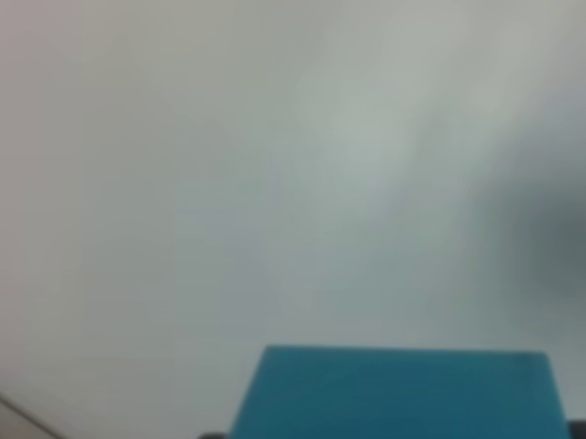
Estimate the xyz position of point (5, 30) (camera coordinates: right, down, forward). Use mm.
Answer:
(-81, -53, 260)

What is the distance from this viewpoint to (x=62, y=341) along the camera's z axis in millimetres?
279

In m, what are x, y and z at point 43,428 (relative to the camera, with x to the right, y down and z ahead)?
(-0.080, 0.067, 0.290)

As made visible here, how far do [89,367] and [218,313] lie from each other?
1.95 inches

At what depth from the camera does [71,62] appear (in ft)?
0.837

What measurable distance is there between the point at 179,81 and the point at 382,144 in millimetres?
59

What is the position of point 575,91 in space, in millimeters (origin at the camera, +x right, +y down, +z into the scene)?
(68, -31, 210)

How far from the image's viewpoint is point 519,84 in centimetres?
21.5

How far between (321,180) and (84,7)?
8.1 cm

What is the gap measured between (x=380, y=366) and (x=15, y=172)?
18.5 cm

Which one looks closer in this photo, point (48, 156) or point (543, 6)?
point (543, 6)

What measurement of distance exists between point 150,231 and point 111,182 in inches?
0.70

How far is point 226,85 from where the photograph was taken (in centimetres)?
24.1

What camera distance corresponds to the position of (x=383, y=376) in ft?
0.366

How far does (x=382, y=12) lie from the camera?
22.3cm

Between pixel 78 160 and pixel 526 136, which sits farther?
pixel 78 160

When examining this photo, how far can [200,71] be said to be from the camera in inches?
9.54

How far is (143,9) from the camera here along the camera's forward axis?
24.4 cm

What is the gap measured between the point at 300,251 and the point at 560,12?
0.303 ft

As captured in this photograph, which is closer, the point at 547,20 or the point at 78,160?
the point at 547,20

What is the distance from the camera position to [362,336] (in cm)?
24.3
